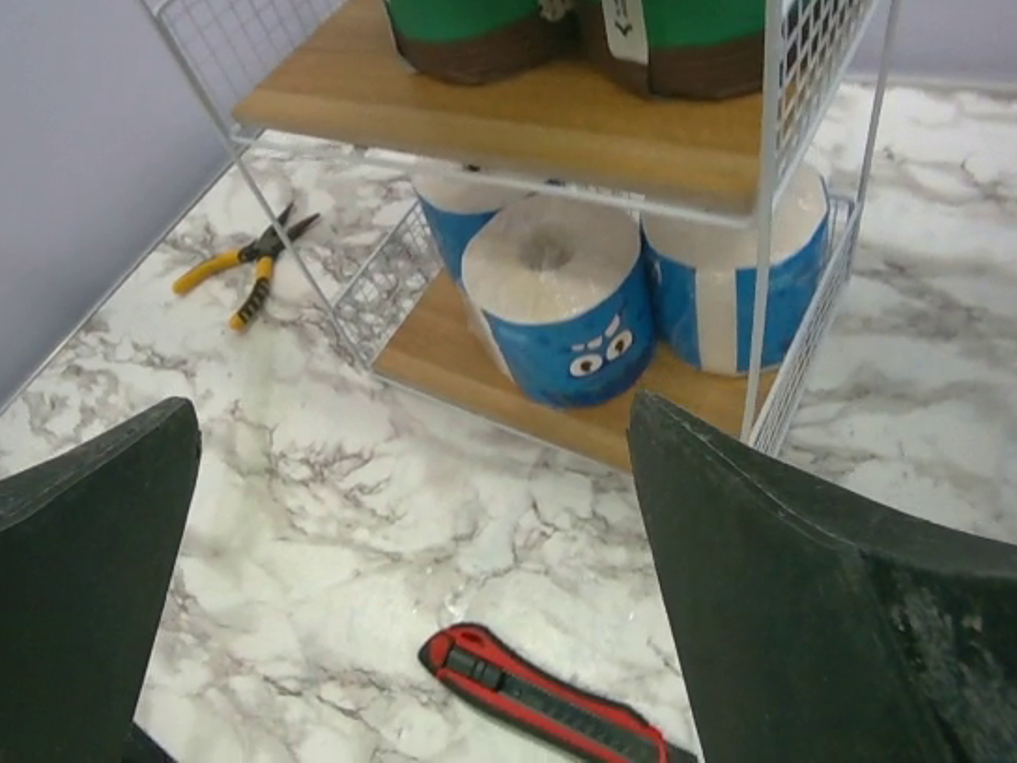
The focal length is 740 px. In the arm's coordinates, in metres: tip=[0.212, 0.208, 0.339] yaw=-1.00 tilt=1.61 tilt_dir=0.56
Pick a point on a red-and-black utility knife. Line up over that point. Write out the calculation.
Red-and-black utility knife: pixel (599, 730)
Where the gripper would land: (622, 755)
Offset right in the picture ≈ -0.008 m
Offset up in the picture ≈ 0.009 m
Picture right, in the arm's axes = (cos(yaw), sin(yaw)) = (cos(-1.00), sin(-1.00)) = (0.540, -0.841)
Picture up, in the arm's axes = (-sin(yaw), cos(yaw)) = (0.841, 0.540)
Move = offset right × picture right + offset up × picture up = -0.008 × (0.540, -0.841) + 0.009 × (0.841, 0.540) = (0.003, 0.012) m
New position = tip + move = (0.212, 0.208) + (0.003, 0.012) = (0.215, 0.220) m
Length of the move = √(0.003² + 0.012²) = 0.012 m
Lined up to begin with (within 0.02 m)? 0.012 < 0.02, so yes
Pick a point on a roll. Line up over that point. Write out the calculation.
Roll: pixel (554, 275)
Where the gripper would land: (622, 755)
Offset right in the picture ≈ 0.014 m (measured parallel to the ground, though from here the point appears left of the landing spot)
Offset up in the picture ≈ 0.229 m
Picture right, in the arm's axes = (cos(yaw), sin(yaw)) = (cos(-1.00), sin(-1.00)) = (0.540, -0.841)
Picture up, in the arm's axes = (-sin(yaw), cos(yaw)) = (0.841, 0.540)
Move = offset right × picture right + offset up × picture up = 0.014 × (0.540, -0.841) + 0.229 × (0.841, 0.540) = (0.200, 0.112) m
New position = tip + move = (0.212, 0.208) + (0.200, 0.112) = (0.412, 0.320) m
Length of the move = √(0.200² + 0.112²) = 0.229 m
Lined up to begin with (within 0.02 m)? 0.229 ≥ 0.02, so no
